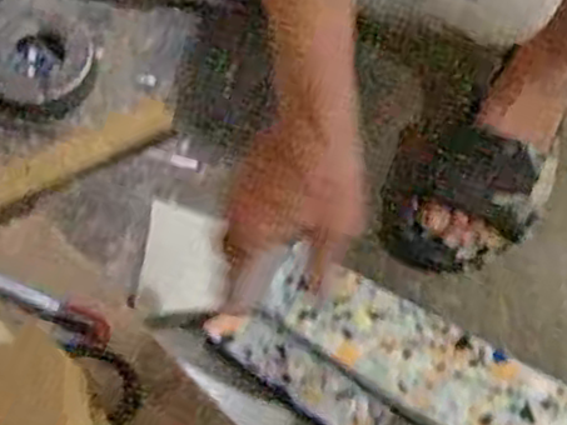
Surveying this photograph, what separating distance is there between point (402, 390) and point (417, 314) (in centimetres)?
7.0

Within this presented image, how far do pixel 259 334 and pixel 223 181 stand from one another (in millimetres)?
170

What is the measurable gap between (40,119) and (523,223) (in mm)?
474

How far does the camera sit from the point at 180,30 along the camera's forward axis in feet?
2.976

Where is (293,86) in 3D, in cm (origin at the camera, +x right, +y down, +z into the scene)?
(1.0, -12.6, 89.3)

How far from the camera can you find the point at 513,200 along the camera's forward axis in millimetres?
813

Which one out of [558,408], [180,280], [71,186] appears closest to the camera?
[71,186]

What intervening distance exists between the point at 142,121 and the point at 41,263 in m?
0.131

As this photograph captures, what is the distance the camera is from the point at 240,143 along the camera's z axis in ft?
2.863

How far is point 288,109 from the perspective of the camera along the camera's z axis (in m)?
0.894

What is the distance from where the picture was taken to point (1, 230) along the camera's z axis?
0.643 metres

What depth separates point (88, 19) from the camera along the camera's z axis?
3.048ft

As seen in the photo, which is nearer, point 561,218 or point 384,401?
point 384,401

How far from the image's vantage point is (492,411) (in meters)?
0.741

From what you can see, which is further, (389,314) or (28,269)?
(389,314)

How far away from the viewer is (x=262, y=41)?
897 millimetres

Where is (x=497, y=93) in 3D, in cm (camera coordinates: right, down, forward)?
(19.3, -10.8, 79.4)

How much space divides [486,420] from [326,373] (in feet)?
0.468

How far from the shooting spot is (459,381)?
2.469ft

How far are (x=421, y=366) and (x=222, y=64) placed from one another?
0.358m

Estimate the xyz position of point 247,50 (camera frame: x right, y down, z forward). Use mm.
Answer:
(-35, -161, 891)

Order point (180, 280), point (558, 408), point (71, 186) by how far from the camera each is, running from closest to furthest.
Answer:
1. point (71, 186)
2. point (558, 408)
3. point (180, 280)

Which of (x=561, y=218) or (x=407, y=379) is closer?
(x=407, y=379)
